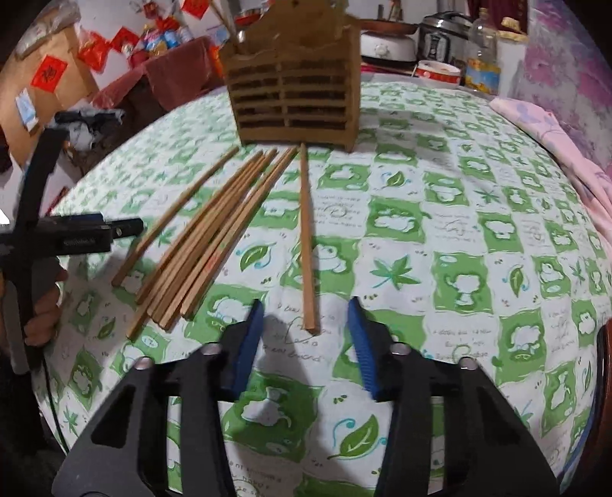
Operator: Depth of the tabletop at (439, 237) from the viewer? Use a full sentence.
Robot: The distance from the camera to the tabletop at (439, 237) is 147 mm.
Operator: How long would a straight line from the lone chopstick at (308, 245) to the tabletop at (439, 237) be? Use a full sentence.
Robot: As the crow flies, the lone chopstick at (308, 245) to the tabletop at (439, 237) is 93 mm.
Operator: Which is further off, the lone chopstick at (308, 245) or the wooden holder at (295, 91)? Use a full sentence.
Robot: Given the lone chopstick at (308, 245) and the wooden holder at (295, 91), the farther one from the lens is the wooden holder.
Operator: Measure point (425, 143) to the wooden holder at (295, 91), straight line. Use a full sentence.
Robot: The Euclidean distance from point (425, 143) to the wooden holder at (295, 91) measures 160 mm.
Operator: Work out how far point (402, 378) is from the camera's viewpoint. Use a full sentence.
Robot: From the lens, point (402, 378) is about 62 mm away.
